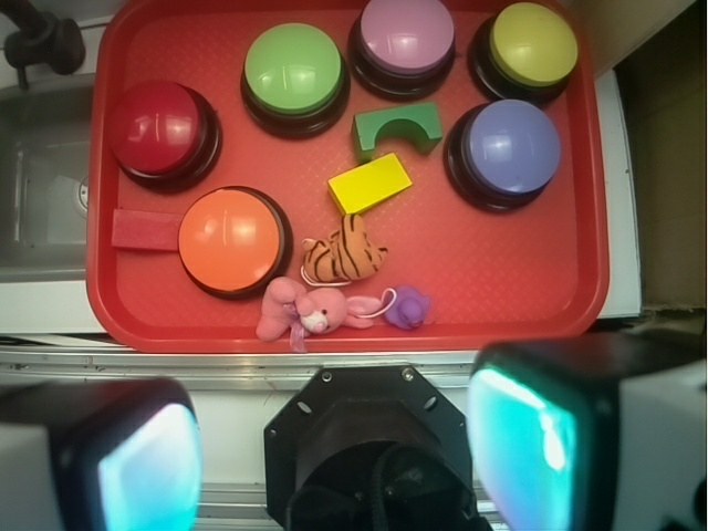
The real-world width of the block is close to 3 cm.
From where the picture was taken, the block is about 27 cm away.
